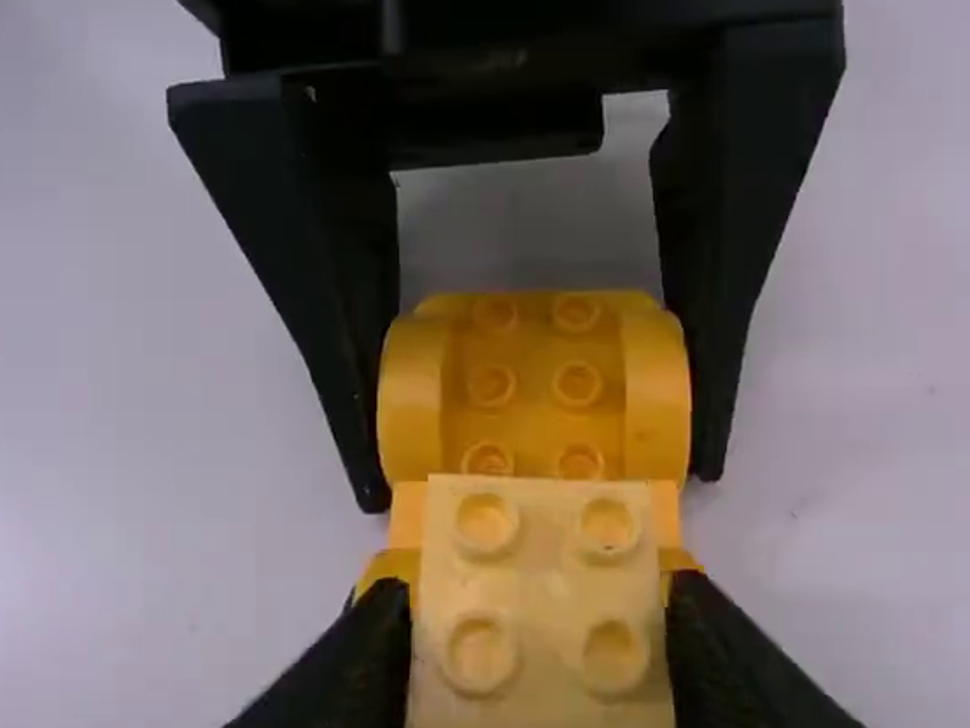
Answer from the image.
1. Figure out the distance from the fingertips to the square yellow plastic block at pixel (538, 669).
The separation between the fingertips and the square yellow plastic block at pixel (538, 669) measures 10 millimetres.
